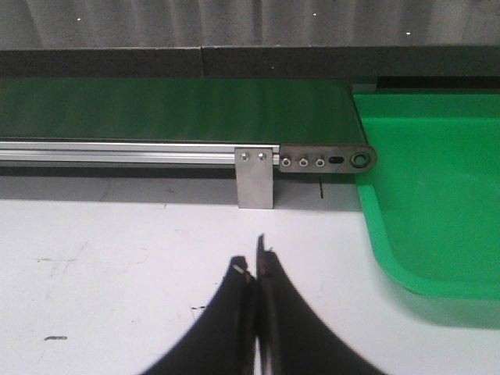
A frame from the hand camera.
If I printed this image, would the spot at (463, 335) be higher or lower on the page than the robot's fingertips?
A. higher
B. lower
B

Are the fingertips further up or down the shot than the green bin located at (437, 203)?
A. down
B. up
A

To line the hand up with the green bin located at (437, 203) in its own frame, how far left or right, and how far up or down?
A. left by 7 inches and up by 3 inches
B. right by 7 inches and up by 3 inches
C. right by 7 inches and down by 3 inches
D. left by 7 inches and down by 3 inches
C

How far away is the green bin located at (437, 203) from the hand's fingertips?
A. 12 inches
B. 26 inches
A

